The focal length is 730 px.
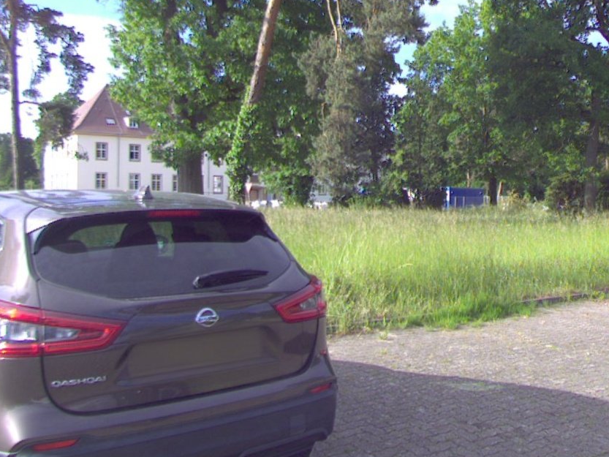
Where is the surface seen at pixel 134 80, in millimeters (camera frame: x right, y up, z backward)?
(-7031, 5965, -31267)

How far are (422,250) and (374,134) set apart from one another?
1865 inches

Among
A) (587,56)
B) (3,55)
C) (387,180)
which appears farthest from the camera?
(387,180)

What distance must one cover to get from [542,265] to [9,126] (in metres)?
37.5

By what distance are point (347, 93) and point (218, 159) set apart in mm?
10582

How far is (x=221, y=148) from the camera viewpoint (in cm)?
3050

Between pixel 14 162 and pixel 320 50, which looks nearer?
pixel 320 50

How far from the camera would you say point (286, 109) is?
99.4ft

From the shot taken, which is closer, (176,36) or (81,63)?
(176,36)

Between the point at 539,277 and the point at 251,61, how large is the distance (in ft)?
68.1

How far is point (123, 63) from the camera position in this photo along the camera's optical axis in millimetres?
32055

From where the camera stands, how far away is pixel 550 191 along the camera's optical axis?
44349 millimetres

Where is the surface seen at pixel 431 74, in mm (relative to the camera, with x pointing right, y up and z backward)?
(10002, 11613, -55515)

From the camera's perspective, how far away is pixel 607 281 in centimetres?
1136

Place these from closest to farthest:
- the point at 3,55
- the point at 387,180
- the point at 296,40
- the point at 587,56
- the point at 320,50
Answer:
1. the point at 320,50
2. the point at 296,40
3. the point at 587,56
4. the point at 3,55
5. the point at 387,180

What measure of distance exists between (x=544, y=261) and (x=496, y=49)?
25104mm

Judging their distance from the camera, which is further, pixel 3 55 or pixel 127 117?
pixel 3 55

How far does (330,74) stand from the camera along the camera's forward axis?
25.4 metres

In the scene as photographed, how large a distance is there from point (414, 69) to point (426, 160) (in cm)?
713

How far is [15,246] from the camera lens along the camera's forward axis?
3361 mm

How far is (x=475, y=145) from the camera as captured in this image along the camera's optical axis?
5564 cm

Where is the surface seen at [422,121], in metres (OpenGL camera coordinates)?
(9.57, 8.26, -57.53)

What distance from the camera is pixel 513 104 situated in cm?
3354
